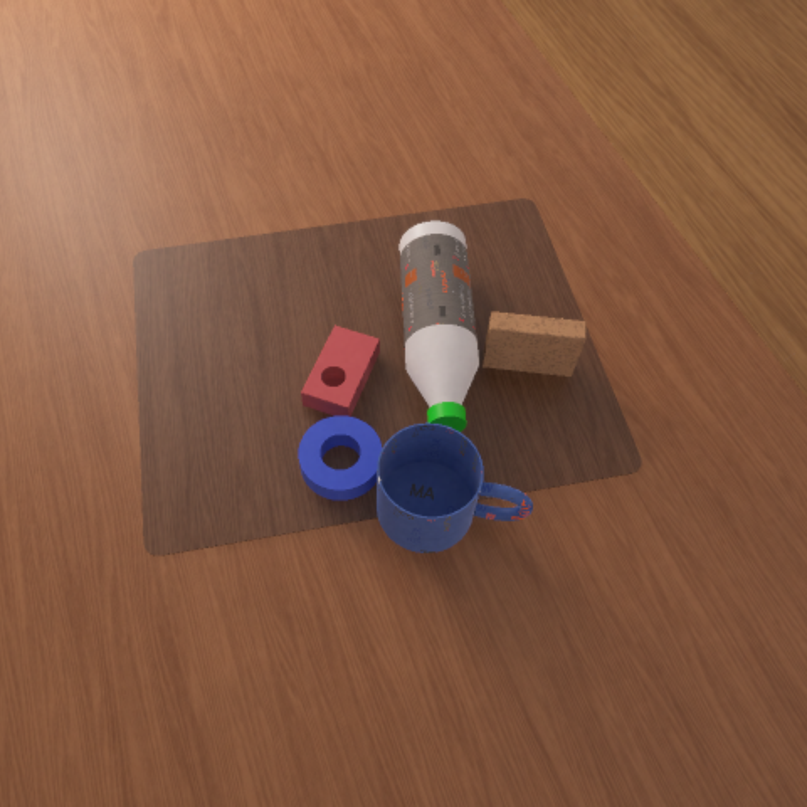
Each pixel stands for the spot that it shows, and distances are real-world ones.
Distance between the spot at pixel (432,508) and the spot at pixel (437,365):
112 millimetres
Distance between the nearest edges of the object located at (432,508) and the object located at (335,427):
6 millimetres
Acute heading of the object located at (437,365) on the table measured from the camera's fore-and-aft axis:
6°
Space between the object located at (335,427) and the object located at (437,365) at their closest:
39 millimetres
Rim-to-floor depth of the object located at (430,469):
59 millimetres
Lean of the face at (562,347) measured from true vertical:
0°
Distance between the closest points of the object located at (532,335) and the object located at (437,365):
8 millimetres
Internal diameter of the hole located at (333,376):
21 millimetres
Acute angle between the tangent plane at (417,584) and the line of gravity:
90°
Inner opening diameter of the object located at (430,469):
73 millimetres
